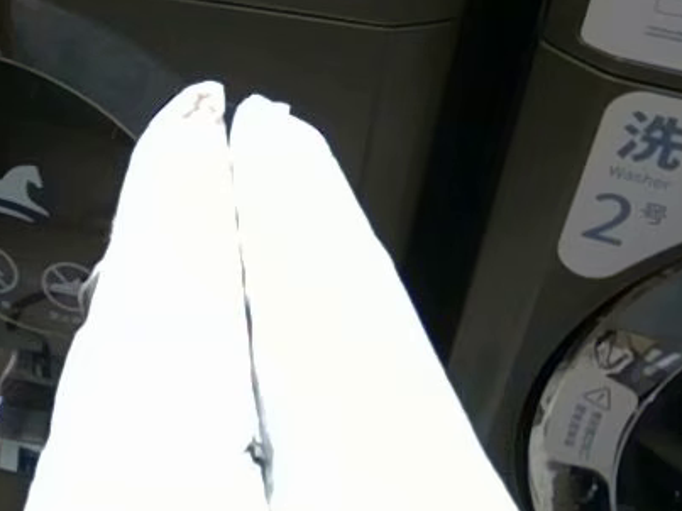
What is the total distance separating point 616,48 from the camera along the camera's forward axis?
68.8cm

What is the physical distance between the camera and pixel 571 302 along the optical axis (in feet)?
2.694

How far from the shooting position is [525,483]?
0.937 meters

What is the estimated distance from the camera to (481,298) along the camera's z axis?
0.858 m

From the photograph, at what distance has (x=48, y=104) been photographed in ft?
2.652

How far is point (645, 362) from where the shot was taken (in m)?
0.844

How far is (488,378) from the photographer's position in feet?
2.940

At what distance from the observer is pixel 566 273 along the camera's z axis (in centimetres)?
80.4

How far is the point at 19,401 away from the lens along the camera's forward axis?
3.383 feet
